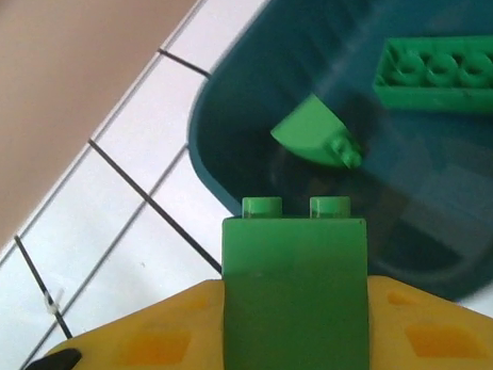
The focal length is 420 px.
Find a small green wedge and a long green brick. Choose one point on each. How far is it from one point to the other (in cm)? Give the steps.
Small green wedge: pixel (313, 133), depth ≈ 21.4 cm
Long green brick: pixel (446, 75), depth ≈ 20.3 cm
Difference in the image plane ≈ 7.0 cm
Depth difference = 21.4 − 20.3 = 1.1 cm
Distance = √(difference in the image plane² + depth difference²) = √(7.0² + 1.1²) = 7.1 cm
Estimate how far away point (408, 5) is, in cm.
26.2
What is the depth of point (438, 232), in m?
0.19
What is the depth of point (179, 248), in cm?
26.5
